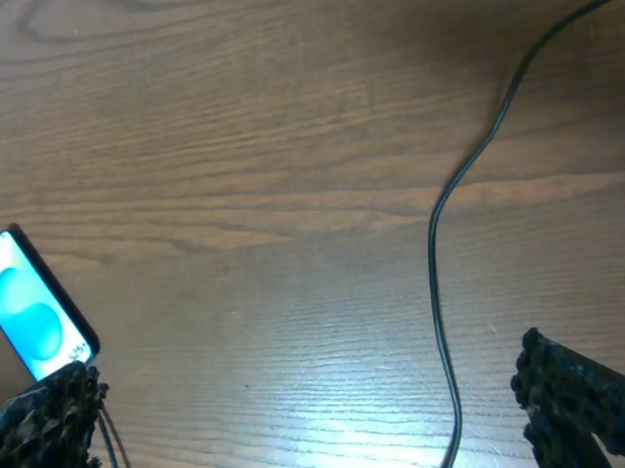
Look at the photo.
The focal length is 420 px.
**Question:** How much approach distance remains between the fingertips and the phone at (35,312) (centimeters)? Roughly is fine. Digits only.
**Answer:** 25

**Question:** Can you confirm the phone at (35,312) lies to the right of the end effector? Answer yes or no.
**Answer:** No.

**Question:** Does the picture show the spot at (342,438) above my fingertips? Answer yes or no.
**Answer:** No.

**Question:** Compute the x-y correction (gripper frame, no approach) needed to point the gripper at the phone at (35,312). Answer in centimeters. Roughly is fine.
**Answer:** left 24 and down 16

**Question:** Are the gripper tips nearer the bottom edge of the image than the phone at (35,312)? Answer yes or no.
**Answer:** Yes.

